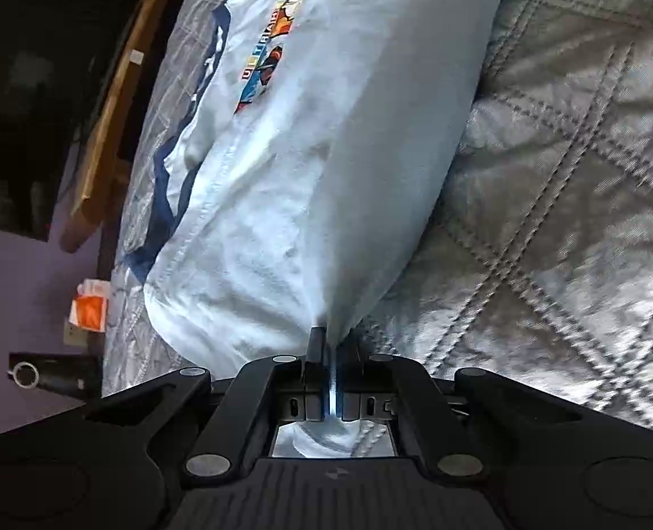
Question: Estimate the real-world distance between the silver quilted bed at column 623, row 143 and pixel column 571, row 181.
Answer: About 0.7 inches.

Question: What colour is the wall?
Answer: The wall is purple.

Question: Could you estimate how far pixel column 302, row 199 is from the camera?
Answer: About 6.5 inches.

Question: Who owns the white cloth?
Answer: Can't tell from the photo.

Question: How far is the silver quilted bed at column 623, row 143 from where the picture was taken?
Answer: About 2.8 inches.

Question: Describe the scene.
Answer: A black gripper is pinching a white piece of fabric with dark blue trim and a colourful printed strip. The fabric lies over a shiny quilted surface. To the left are a wooden edge, a purple wall and a few small items.

